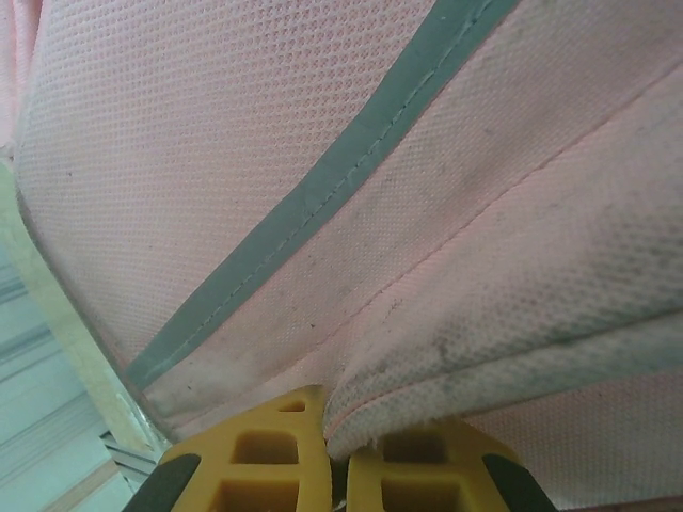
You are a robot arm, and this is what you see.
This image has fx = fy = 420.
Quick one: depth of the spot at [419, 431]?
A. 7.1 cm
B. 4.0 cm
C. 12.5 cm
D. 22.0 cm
A
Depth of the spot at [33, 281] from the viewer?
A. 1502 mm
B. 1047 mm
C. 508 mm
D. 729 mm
C
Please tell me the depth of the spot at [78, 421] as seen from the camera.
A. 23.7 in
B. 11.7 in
A
